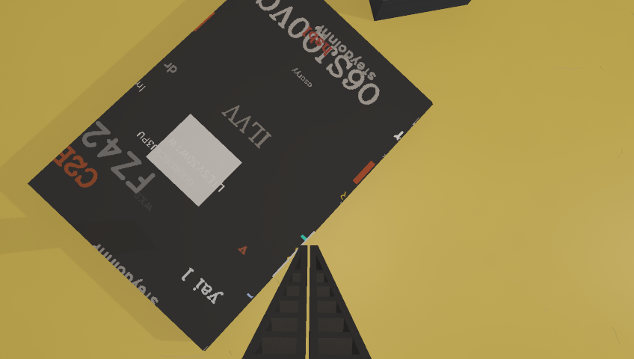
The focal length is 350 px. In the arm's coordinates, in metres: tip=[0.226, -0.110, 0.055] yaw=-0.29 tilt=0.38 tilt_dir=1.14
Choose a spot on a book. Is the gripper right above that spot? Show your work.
Book: at (231, 155)
Going straight down, the gripper lands at: (303, 247)
Gap right in the picture ≈ -0.042 m
Gap up in the picture ≈ 0.052 m
Picture right, in the arm's axes = (cos(yaw), sin(yaw)) = (cos(-0.29), sin(-0.29)) = (0.958, -0.286)
Picture up, in the arm's axes = (-sin(yaw), cos(yaw)) = (0.286, 0.958)
Move = gap right × picture right + gap up × picture up = -0.042 × (0.958, -0.286) + 0.052 × (0.286, 0.958) = (-0.025, 0.062) m
Goal = tip + move = (0.226, -0.110) + (-0.025, 0.062) = (0.201, -0.048) m
Length of the move = √((-0.025)² + 0.062²) = 0.067 m
Lined up (within 0.02 m)? 0.067 ≥ 0.02, so no
